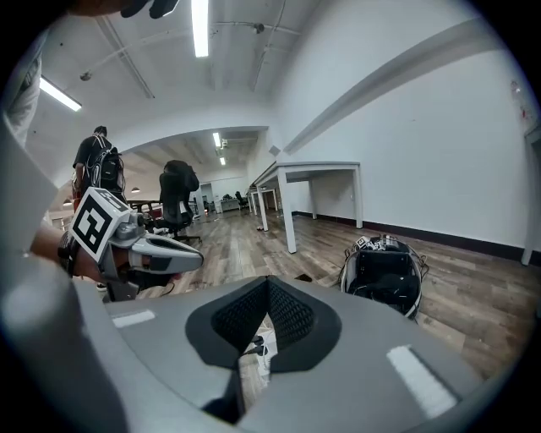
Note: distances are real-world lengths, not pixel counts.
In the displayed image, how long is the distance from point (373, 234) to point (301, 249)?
0.77 m

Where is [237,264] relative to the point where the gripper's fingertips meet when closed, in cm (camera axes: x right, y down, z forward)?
(-26.4, 37.2, 92.8)

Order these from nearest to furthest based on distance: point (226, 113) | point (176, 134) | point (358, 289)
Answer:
point (358, 289)
point (176, 134)
point (226, 113)

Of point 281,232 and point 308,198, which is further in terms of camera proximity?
point 308,198

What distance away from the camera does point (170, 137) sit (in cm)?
213.3

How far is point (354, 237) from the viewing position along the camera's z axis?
114.4cm

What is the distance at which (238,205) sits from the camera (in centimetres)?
570.4

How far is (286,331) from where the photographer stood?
7.0 centimetres

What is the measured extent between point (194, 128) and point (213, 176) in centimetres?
327.2

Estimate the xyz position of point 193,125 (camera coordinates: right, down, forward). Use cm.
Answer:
(-164.3, -193.9, 219.9)

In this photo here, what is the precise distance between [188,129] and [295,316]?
3.35 metres

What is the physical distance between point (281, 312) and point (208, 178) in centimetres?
614.1

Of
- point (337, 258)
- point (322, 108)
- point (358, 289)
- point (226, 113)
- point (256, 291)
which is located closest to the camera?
point (256, 291)

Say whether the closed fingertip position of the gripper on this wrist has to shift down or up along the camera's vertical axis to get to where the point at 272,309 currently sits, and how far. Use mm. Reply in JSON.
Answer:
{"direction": "down", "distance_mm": 25}

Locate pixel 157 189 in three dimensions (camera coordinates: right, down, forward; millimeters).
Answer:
(-5137, -1141, 4692)

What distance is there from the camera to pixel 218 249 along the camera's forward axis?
146.1cm

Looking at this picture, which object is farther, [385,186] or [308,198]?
[308,198]

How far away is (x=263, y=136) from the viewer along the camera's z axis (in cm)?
371.2

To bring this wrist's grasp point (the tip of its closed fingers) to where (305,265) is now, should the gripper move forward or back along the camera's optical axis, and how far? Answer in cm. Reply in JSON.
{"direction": "forward", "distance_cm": 74.8}

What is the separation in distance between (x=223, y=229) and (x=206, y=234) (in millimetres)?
380

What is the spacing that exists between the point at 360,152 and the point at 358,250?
1.19m

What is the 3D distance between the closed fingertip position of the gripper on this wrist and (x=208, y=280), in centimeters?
94.6

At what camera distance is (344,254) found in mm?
873

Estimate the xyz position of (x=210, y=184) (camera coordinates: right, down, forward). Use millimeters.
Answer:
(-2733, -1374, 5466)

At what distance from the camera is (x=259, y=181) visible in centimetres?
165.4

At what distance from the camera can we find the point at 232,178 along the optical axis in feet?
18.39

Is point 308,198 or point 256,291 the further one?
point 308,198
